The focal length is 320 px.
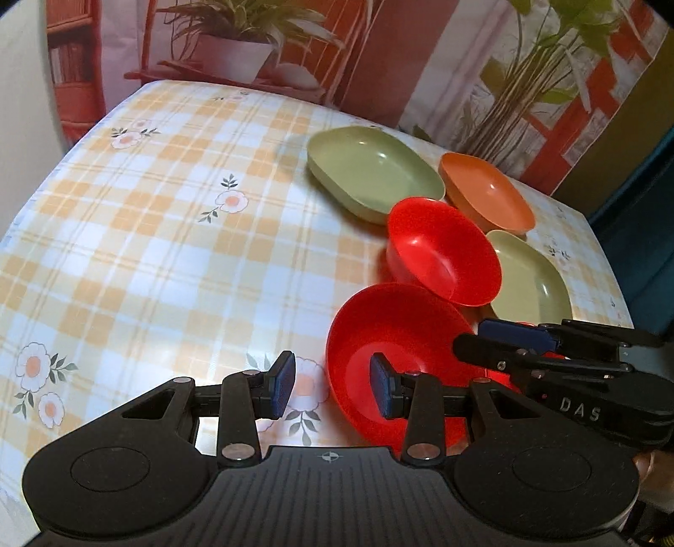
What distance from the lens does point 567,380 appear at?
115mm

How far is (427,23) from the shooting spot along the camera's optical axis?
0.354m

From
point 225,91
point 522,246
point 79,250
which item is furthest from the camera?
point 225,91

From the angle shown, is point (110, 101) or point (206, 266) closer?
point (206, 266)

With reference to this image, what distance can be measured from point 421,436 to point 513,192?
45.9cm

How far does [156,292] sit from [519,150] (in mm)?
641

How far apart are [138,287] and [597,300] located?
0.613m

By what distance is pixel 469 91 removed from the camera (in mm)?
442

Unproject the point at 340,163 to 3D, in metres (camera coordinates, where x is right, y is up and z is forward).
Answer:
(0.010, 0.137, 0.342)

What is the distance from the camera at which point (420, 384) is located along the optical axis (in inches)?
3.71

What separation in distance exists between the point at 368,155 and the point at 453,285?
0.191 meters

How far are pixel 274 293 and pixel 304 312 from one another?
2.8cm

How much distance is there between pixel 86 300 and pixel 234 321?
0.125 meters

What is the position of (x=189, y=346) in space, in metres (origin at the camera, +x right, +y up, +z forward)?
(-0.099, -0.044, 0.202)

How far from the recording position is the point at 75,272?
0.648 feet

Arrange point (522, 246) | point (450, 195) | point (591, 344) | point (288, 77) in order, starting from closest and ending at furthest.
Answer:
1. point (591, 344)
2. point (522, 246)
3. point (450, 195)
4. point (288, 77)

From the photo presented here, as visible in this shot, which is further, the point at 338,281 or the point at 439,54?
the point at 439,54

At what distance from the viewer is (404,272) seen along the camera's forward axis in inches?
9.12

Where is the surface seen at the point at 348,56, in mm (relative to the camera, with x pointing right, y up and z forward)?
(29, 385, 430)

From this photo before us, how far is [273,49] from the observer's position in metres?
0.424

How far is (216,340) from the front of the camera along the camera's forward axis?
211mm

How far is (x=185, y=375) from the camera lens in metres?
0.191

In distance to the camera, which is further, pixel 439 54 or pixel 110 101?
pixel 110 101
